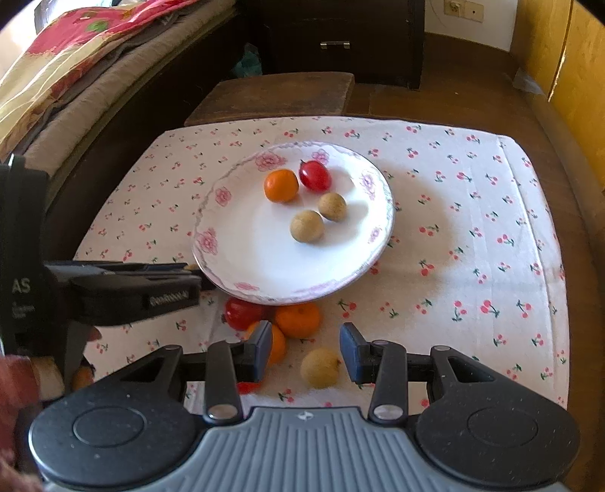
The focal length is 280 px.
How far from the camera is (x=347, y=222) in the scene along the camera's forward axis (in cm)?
25.2

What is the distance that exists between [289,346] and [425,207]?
18.2cm

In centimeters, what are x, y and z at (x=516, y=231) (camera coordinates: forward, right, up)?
(22.1, 21.0, 3.2)

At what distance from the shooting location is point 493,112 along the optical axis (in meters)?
0.676

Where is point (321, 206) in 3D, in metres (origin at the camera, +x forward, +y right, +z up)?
(0.249, 0.015, 0.051)

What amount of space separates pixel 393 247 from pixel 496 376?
0.614 feet

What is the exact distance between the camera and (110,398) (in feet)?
0.169

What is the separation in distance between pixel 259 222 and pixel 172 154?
22.6 cm

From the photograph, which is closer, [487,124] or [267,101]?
[267,101]

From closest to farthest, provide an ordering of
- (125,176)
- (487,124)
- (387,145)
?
(387,145), (125,176), (487,124)

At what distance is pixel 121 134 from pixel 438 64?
1.142 meters

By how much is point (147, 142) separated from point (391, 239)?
479 millimetres

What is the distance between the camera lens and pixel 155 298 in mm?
135

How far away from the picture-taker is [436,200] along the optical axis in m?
0.257

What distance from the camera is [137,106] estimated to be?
39.9 cm

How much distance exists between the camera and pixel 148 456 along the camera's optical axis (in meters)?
0.038

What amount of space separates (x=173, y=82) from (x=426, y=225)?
0.579 metres

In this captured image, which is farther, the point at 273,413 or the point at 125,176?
the point at 125,176

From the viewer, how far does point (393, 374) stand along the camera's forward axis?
0.073 m

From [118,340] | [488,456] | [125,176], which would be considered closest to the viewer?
[488,456]

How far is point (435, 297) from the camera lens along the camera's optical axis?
212mm

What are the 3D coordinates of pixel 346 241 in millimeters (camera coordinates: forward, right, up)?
(244, 36, 20)

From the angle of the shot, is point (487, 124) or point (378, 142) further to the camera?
point (487, 124)
